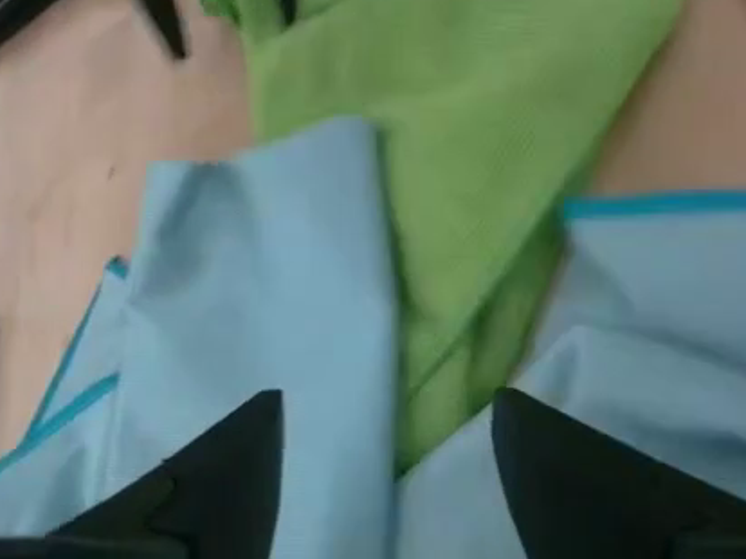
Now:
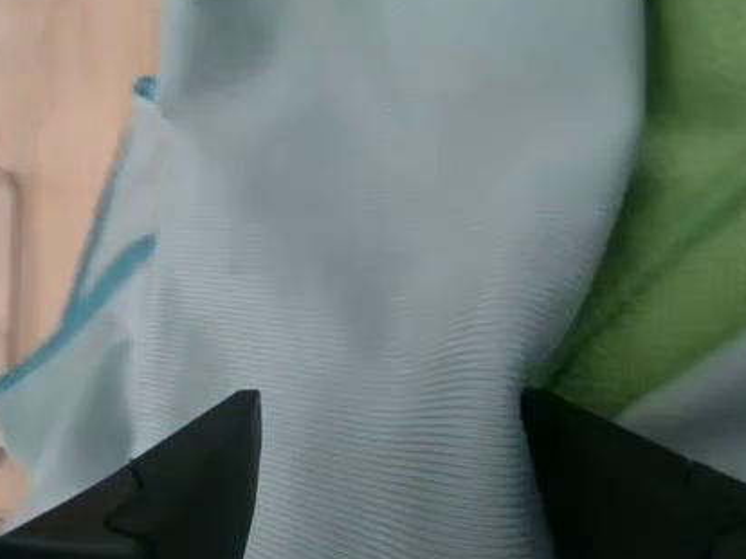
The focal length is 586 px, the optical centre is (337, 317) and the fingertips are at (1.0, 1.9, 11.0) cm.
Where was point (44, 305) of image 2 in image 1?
[8, 424]
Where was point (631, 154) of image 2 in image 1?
[395, 330]
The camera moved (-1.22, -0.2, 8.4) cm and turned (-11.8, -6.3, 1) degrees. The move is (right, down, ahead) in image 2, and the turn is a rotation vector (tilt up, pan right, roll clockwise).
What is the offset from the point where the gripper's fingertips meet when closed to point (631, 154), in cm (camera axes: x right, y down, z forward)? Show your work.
Same point in image 1: (395, 330)
Lens distortion: small
Without the rotation = (395, 330) rotated by (11.8, 6.3, -1) degrees = (462, 205)
Disparity in x = 462 - 631 = -169 px
Pixels from centre = 462 - 337 = 125 px
Depth = (focal length * move right - pixels from centre * move ahead) / disparity = (586 * (-1.22) - 125 * 8.4) / (-169) = (-714.92 - 1050) / (-169) = -1764.92 / (-169) = 10.4 cm
Right of the camera = (x - centre x) * depth / focal length = (631 - 337) * 10.4 / 586 = 5.2 cm
Down from the camera = (y - centre y) * depth / focal length = (154 - 317) * 10.4 / 586 = -2.9 cm
Offset = (right, down, depth) - fingertips = (5.2, -2.9, 10.4) - (1.0, 1.9, 11.0) = (4.2, -4.8, -0.6) cm
Between the fingers? no
